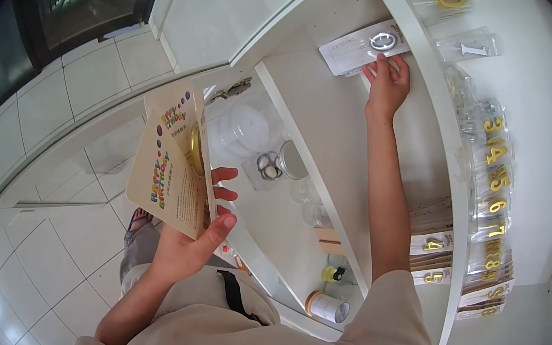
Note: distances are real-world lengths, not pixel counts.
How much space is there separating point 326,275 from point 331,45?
0.732 m

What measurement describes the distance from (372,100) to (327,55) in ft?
0.391

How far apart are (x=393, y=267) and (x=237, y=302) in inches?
9.61

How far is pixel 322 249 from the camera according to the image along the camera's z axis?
0.734 meters

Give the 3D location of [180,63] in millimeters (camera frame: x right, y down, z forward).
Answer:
(-608, -695, 1140)

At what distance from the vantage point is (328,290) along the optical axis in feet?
2.391

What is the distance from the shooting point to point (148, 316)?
0.177 m

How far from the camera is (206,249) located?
17.2cm

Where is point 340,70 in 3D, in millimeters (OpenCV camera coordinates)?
(112, -181, 335)

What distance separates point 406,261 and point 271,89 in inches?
12.77

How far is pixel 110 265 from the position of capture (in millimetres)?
814

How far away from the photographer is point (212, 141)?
53.8 centimetres

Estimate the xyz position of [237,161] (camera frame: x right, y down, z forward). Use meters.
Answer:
(-0.104, -0.031, 0.576)

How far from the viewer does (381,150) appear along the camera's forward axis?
10.84 inches

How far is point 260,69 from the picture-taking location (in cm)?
26.2

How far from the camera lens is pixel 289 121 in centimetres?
27.5
